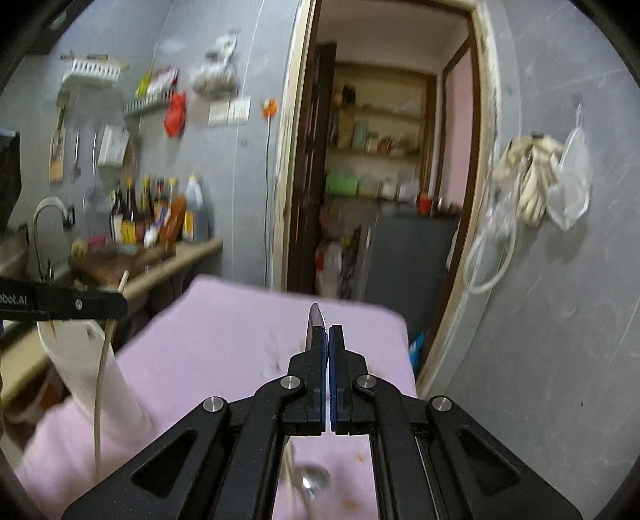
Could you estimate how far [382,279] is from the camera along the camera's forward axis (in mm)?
1234

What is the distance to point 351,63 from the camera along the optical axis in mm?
1511

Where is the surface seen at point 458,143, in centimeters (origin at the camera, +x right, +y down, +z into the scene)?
(88.1, -81.9, 125.0)

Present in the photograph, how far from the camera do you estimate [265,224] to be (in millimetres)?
863

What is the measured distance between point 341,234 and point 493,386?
1661 millimetres

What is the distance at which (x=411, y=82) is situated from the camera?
1.579m

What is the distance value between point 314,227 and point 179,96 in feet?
3.912

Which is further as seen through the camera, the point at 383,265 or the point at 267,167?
the point at 383,265

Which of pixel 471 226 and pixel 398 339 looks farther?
pixel 471 226

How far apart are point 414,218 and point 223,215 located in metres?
0.864

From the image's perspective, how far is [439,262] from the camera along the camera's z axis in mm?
1175

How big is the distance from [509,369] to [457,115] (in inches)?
60.87

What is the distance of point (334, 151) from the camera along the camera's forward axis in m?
1.950

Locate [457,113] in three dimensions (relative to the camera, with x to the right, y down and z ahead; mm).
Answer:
(911, -1052, 1210)

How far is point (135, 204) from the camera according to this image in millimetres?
727

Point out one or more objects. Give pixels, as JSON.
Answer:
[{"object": "sink tap", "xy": [51, 201]}, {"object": "holder", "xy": [80, 360]}, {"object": "metal spoon", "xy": [315, 320]}]

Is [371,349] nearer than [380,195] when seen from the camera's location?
Yes

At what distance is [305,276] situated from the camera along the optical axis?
1.734 m
